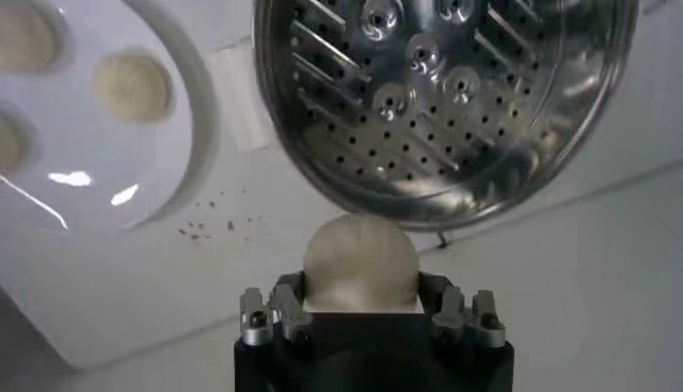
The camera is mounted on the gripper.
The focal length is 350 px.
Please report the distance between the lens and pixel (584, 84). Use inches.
The depth is 11.9 inches.
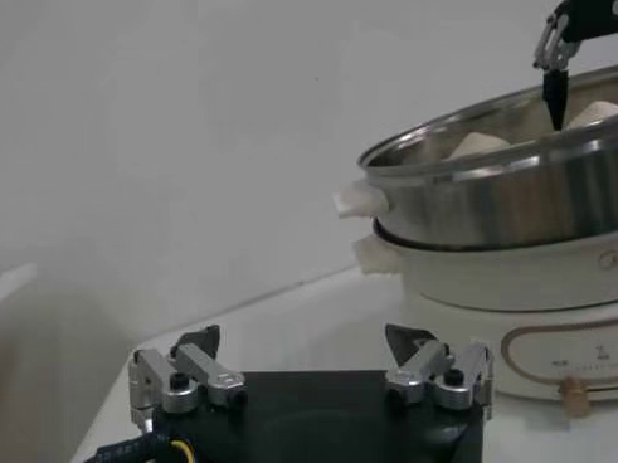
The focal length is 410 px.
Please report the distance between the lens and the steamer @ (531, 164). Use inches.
The depth is 10.8 inches.
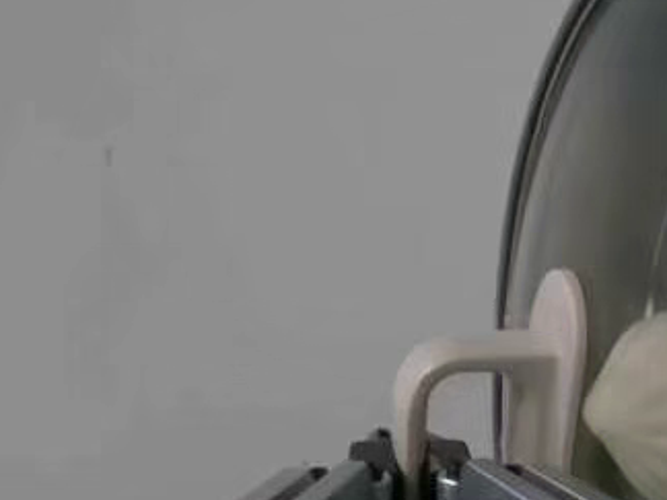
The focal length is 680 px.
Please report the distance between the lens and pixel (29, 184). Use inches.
The depth is 19.1 inches.
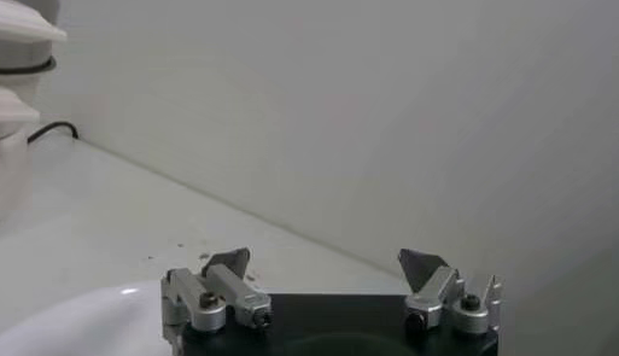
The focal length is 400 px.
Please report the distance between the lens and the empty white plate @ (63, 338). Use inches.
The depth is 10.2 inches.
